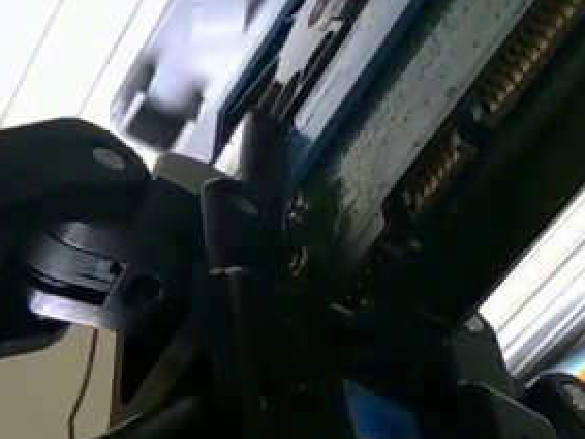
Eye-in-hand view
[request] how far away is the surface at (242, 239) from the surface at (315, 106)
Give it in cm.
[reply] 4.0 centimeters.
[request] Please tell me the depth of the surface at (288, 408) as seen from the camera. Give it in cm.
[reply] 8.4 centimeters.
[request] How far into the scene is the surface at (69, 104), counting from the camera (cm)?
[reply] 51.9 centimeters.
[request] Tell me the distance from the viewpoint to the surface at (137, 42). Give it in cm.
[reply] 49.7 centimeters.
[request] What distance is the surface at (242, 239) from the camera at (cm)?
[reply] 11.4 centimeters.
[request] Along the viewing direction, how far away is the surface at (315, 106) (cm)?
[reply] 14.5 centimeters.
